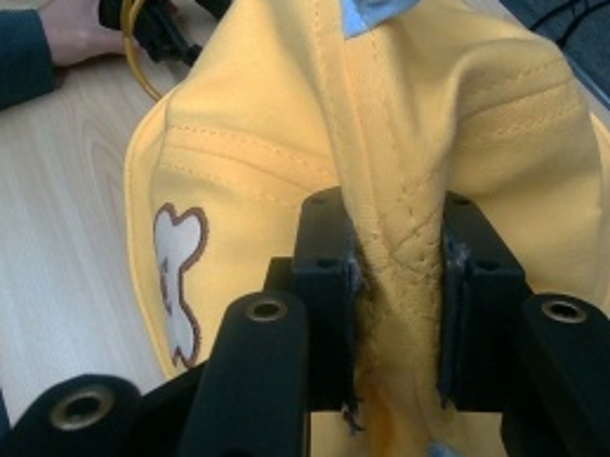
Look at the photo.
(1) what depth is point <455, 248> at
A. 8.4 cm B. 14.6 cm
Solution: A.
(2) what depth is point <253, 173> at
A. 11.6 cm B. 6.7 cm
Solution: A.
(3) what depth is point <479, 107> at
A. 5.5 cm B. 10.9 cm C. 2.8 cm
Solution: B.
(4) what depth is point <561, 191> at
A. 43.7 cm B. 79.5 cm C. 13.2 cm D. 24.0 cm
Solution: C.
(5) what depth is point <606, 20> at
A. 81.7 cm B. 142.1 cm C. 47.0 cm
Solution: B.
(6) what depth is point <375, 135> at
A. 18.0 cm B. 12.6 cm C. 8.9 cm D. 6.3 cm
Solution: C.
